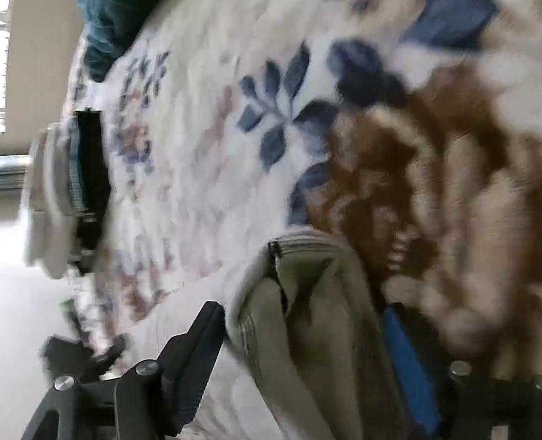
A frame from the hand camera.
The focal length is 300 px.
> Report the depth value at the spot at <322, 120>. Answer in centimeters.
15.4 cm.
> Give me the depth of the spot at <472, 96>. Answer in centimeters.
9.5 cm.
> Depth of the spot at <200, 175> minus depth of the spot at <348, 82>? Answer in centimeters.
10.2 cm.
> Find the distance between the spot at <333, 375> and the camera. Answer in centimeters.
11.6 cm.
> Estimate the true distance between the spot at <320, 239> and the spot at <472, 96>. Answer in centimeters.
9.3 cm.
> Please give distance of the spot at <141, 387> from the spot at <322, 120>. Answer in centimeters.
14.5 cm.
